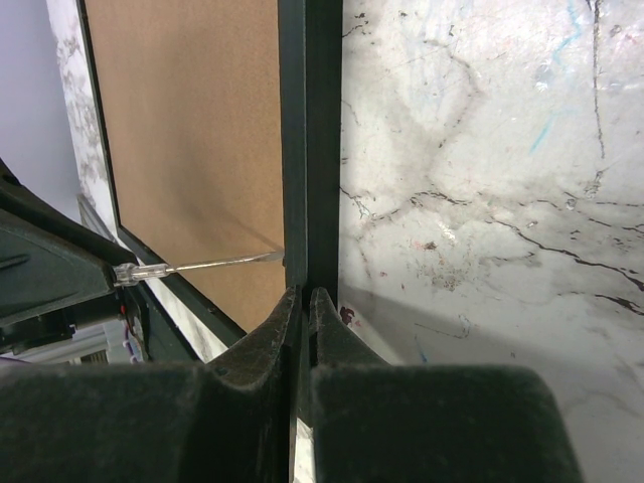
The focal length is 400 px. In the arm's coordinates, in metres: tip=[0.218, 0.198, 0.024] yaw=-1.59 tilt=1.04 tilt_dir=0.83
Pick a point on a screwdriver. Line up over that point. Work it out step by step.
Screwdriver: pixel (131, 274)
Where the gripper would land: (336, 287)
Error right in the picture ≈ -0.064 m
Error up in the picture ≈ 0.003 m
Picture right, in the arm's axes = (cos(yaw), sin(yaw)) = (cos(-1.59), sin(-1.59)) = (-0.019, -1.000)
Picture up, in the arm's axes = (-sin(yaw), cos(yaw)) = (1.000, -0.019)
Move = error right · picture right + error up · picture up = -0.064 · (-0.019, -1.000) + 0.003 · (1.000, -0.019) = (0.004, 0.064) m
Goal = tip + move = (0.218, 0.198) + (0.004, 0.064) = (0.222, 0.262) m
Distance to move = √(0.004² + 0.064²) = 0.064 m
Lined up to begin with (within 0.02 m)? 0.064 ≥ 0.02, so no
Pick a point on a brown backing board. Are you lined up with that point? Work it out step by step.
Brown backing board: pixel (188, 67)
Where the gripper would land: (336, 287)
Error right in the picture ≈ -0.101 m
Error up in the picture ≈ 0.094 m
Picture right, in the arm's axes = (cos(yaw), sin(yaw)) = (cos(-1.59), sin(-1.59)) = (-0.019, -1.000)
Picture up, in the arm's axes = (-sin(yaw), cos(yaw)) = (1.000, -0.019)
Move = error right · picture right + error up · picture up = -0.101 · (-0.019, -1.000) + 0.094 · (1.000, -0.019) = (0.096, 0.099) m
Goal = tip + move = (0.218, 0.198) + (0.096, 0.099) = (0.314, 0.297) m
Distance to move = √(0.096² + 0.099²) = 0.138 m
Lined up (within 0.02 m)? 0.138 ≥ 0.02, so no
